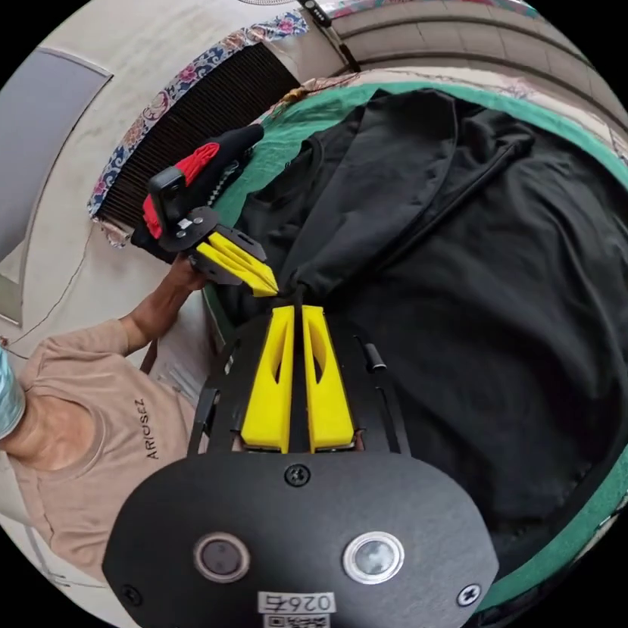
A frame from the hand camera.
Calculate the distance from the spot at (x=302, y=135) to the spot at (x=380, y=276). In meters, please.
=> I get 0.535 meters.
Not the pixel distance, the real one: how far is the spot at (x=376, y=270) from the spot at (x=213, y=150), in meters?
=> About 0.643 meters, straight-line.
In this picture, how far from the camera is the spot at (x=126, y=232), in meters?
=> 0.906 meters from the camera.
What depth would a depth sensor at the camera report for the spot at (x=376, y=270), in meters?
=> Looks like 0.221 meters.
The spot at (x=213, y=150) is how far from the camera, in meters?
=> Estimated at 0.491 meters.
